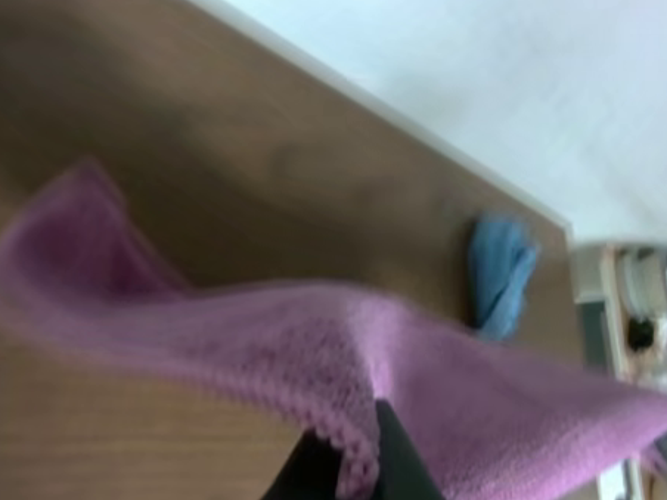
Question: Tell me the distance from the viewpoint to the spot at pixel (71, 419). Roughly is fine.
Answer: About 25 centimetres.

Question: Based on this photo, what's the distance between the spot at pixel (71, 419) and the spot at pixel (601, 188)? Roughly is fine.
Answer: Approximately 86 centimetres.

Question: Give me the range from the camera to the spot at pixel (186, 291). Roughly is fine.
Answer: 31 centimetres from the camera.

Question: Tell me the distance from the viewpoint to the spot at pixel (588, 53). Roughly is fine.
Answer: 48 centimetres or so.

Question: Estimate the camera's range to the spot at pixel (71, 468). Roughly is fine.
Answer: Its depth is about 25 centimetres.

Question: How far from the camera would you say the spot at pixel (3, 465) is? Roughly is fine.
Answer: Roughly 22 centimetres.

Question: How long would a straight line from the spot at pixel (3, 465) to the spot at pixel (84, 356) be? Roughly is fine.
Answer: ~6 centimetres

